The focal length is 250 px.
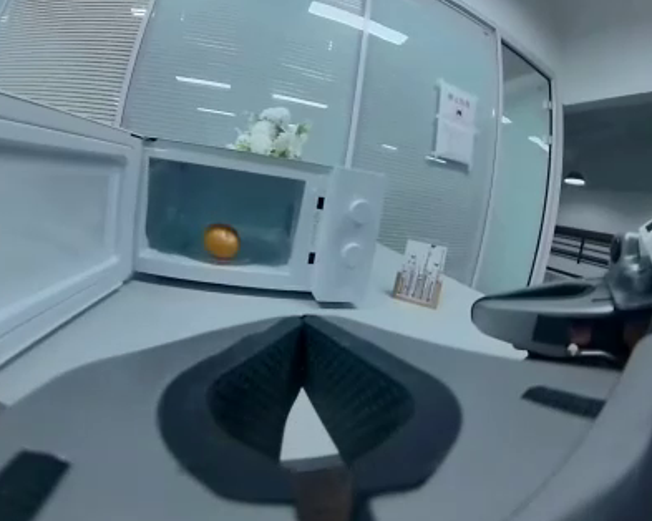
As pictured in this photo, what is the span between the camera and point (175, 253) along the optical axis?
432mm

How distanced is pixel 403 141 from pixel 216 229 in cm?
114.4

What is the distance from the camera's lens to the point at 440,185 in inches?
53.98

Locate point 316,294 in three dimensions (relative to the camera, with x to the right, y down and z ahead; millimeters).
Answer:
(-18, 62, 465)

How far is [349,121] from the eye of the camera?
1077mm

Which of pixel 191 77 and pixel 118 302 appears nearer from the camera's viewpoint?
pixel 118 302

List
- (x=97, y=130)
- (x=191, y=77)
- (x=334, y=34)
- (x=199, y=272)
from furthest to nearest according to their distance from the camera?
(x=334, y=34) → (x=191, y=77) → (x=199, y=272) → (x=97, y=130)

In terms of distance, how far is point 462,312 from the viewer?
1.763 feet

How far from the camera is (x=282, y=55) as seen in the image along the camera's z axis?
0.875m

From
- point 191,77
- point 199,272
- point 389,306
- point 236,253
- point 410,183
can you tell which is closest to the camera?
point 199,272

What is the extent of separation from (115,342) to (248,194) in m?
0.323

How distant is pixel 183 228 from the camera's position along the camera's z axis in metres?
0.436

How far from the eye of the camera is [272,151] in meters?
0.450

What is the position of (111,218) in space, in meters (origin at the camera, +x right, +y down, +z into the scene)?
(-0.315, -0.046, 0.292)

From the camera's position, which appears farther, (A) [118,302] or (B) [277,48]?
(B) [277,48]

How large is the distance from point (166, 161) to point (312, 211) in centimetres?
28.3

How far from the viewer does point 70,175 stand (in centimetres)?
18.9

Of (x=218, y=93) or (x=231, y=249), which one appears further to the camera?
(x=218, y=93)

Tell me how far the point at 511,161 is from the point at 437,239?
988 millimetres

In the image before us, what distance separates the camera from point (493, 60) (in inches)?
49.46

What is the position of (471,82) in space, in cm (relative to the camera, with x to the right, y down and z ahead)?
(98.8, -108.1, 124.3)

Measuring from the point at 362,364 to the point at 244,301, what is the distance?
382 millimetres

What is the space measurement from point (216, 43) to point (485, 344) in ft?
4.505
